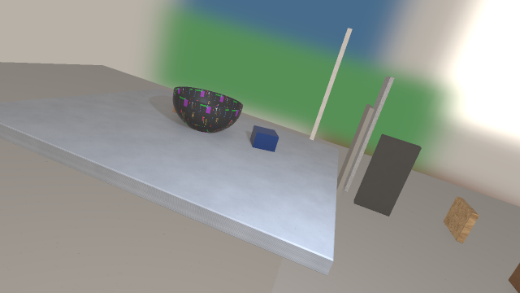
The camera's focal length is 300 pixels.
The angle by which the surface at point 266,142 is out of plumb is 0°.
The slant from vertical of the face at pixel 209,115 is 13°.
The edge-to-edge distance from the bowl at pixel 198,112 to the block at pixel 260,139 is 4.8 cm.
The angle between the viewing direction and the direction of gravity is 72°.
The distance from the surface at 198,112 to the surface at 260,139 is 17.6 cm.
